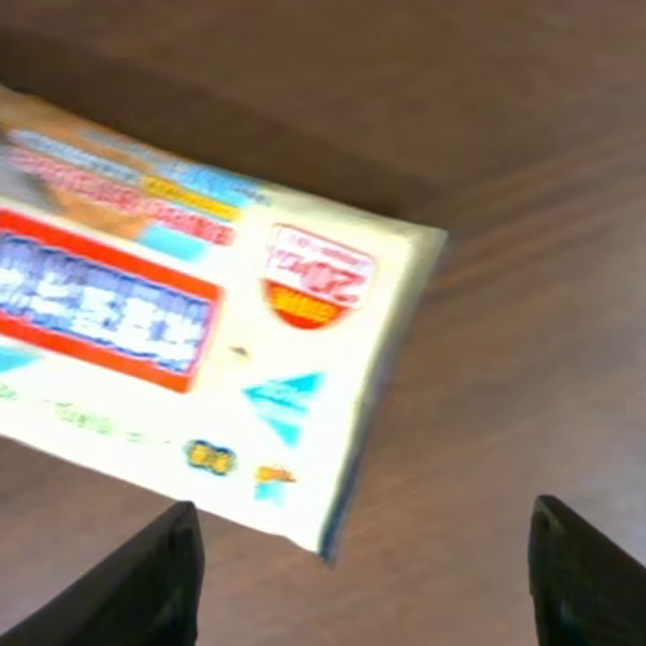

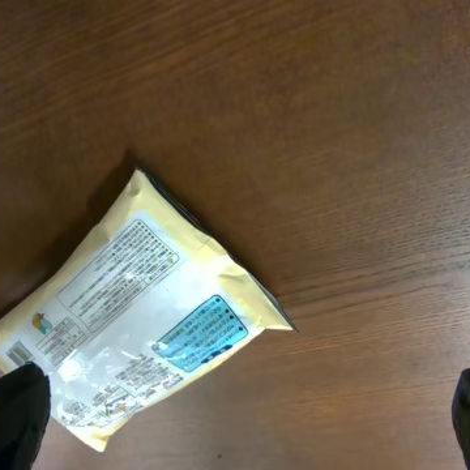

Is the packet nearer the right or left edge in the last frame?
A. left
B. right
A.
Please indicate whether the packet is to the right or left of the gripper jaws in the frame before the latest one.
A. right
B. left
B.
